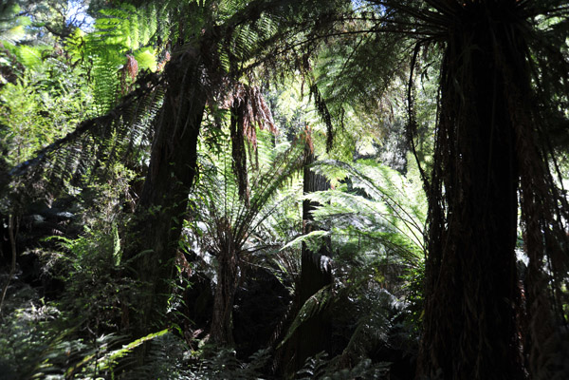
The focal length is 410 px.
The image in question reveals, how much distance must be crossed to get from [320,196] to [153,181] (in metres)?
2.06

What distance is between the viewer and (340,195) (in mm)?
4398

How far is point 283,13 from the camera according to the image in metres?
2.12

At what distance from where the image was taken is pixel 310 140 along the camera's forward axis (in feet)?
14.8

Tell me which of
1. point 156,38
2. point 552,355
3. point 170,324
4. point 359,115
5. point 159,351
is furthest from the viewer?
point 156,38

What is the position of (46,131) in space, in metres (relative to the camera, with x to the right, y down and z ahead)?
(-1.93, -0.47, 3.32)

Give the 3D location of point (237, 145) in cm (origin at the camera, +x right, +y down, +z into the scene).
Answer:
(-36, -34, 317)

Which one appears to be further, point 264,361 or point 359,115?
point 359,115

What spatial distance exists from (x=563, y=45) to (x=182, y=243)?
258 cm

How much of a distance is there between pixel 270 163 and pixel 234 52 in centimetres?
277

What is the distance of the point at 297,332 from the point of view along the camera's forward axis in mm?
4492

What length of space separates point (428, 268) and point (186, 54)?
1.46 m

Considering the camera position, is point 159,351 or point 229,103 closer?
point 159,351

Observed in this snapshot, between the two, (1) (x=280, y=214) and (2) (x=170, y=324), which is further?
(1) (x=280, y=214)

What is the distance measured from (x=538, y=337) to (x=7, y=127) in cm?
368

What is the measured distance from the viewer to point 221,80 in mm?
2082

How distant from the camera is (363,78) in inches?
108

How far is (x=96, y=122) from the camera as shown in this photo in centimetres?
188

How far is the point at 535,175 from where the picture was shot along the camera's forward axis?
4.21 feet

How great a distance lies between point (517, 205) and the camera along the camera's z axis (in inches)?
60.6

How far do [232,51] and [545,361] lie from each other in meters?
1.95

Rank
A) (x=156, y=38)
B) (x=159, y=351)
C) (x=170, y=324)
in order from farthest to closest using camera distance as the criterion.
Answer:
(x=156, y=38)
(x=170, y=324)
(x=159, y=351)

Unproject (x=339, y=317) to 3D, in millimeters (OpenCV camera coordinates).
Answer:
(696, 1600, 5129)
